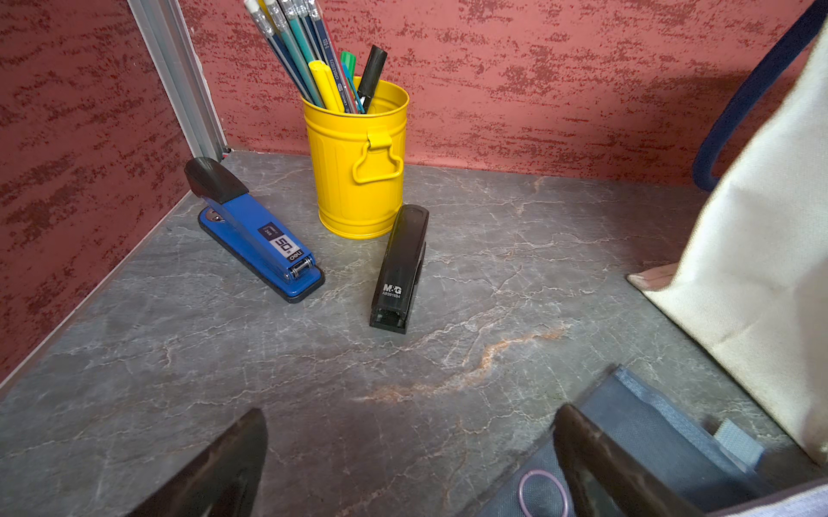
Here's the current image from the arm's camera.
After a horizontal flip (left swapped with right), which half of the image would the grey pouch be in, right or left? left
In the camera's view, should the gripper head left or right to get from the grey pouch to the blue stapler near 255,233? left
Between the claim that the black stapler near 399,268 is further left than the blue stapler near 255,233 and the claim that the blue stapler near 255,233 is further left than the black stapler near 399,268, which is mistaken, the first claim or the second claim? the first claim
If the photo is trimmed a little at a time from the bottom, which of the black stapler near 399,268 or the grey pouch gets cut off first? the grey pouch
